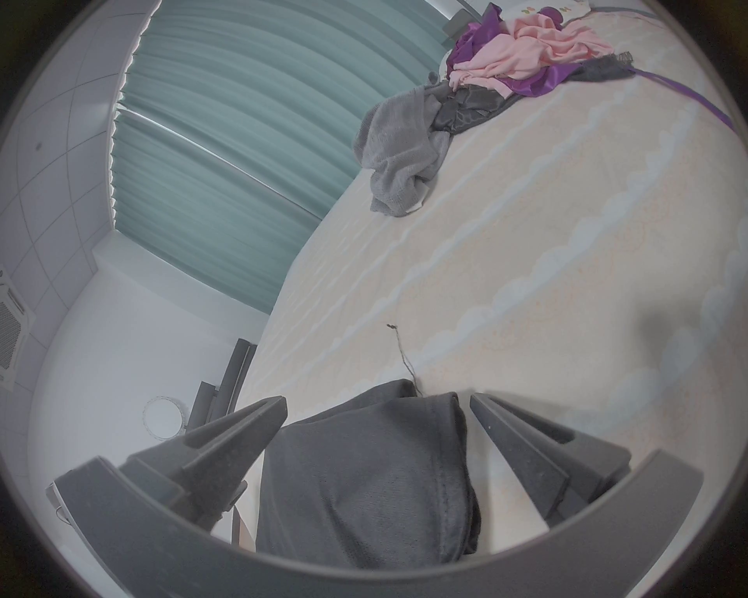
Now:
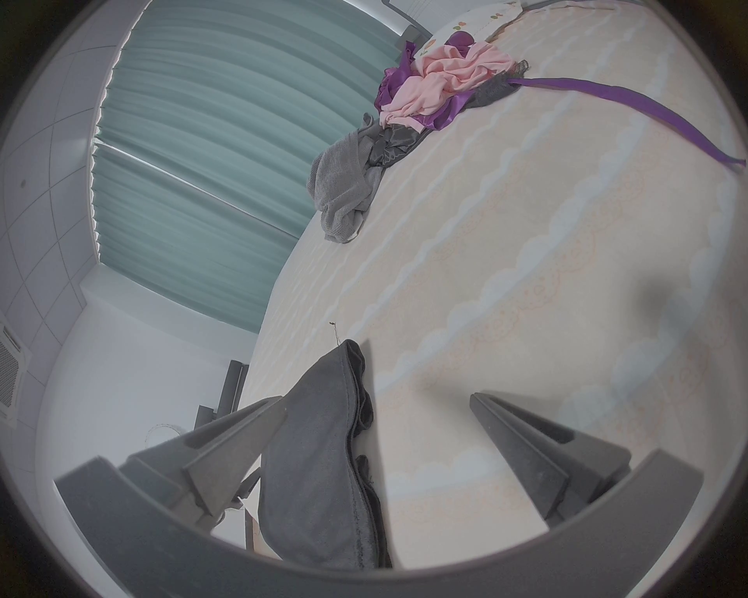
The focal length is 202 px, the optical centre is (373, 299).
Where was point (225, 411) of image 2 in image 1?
[227, 392]
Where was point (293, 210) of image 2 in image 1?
[317, 188]
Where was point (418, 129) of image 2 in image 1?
[505, 93]
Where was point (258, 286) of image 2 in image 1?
[274, 265]
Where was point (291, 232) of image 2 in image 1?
[313, 212]
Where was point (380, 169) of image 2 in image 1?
[448, 135]
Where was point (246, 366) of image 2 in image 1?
[253, 345]
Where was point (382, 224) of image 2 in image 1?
[472, 192]
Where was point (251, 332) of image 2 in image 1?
[262, 312]
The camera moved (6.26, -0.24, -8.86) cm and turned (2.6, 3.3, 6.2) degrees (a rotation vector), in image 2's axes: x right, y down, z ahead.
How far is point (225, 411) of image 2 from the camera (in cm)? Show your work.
Match in image 1: (227, 392)
Lens distortion: too large to triangulate
Depth: about 171.5 cm
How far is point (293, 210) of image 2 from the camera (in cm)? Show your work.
Match in image 1: (317, 188)
Lens distortion: too large to triangulate
Depth: about 147.1 cm
